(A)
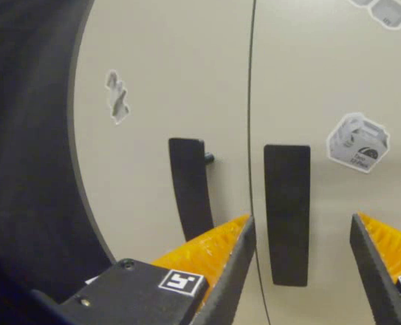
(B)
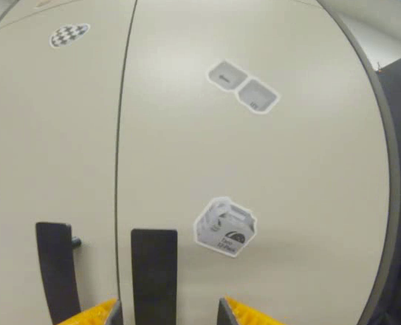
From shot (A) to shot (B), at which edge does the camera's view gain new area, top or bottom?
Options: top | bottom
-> top
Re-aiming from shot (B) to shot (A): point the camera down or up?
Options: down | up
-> down
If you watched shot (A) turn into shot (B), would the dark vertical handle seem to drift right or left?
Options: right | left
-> left
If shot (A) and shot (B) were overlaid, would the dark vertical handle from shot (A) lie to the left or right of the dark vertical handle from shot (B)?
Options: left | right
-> right
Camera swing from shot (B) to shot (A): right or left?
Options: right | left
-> left
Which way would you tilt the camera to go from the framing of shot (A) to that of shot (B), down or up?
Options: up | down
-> up
